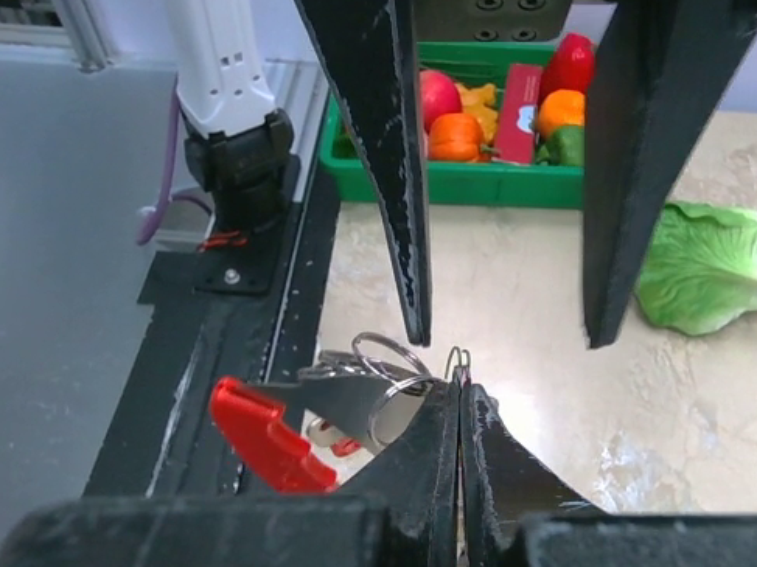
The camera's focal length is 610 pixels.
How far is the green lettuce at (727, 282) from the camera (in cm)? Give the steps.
Actual span ≈ 11.6 cm
Edges: (714, 331), (747, 210)
Span in pixels = √((747 − 714)² + (331 − 210)²) = 125 px
Distance from the camera = focal length × actual span / span in pixels = 610 × 11.6 / 125 = 56.6 cm
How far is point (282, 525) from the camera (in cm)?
3.3
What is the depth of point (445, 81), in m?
0.677
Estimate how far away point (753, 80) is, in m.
0.818
